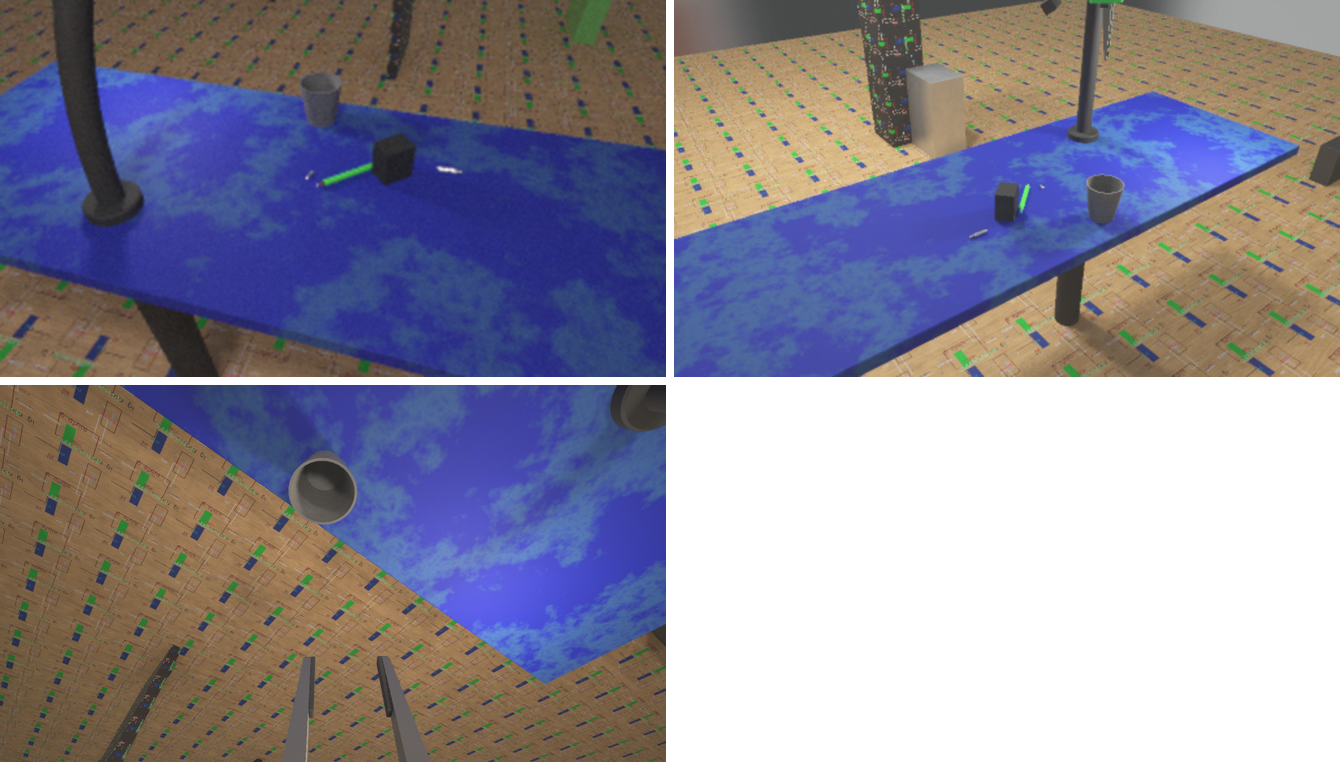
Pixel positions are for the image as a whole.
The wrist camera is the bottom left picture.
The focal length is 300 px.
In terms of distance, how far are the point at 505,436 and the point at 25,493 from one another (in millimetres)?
1653

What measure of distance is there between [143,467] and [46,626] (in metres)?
1.188

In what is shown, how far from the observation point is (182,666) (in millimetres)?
1821

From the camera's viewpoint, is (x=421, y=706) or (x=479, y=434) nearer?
(x=479, y=434)

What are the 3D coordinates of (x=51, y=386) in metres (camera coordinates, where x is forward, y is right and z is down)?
(0.983, -0.915, -0.611)

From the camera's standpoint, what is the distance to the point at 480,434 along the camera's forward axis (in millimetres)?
400

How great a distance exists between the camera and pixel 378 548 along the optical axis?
0.502m

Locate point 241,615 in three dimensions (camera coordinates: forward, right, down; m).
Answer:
(1.571, -0.477, 0.215)

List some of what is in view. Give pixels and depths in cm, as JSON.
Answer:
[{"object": "cup", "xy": [323, 489], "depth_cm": 43.9}]

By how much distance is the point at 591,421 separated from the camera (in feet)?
1.281

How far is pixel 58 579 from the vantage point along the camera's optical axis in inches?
56.84

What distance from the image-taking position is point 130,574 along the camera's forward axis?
1.424 metres

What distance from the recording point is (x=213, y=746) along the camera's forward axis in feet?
7.895

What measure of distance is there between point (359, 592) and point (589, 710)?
1950 mm

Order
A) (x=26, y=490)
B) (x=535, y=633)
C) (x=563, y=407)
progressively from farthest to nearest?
(x=26, y=490)
(x=535, y=633)
(x=563, y=407)

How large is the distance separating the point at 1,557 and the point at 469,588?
193.8 cm

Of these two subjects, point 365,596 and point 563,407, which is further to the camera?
point 365,596

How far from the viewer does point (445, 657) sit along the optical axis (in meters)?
1.768
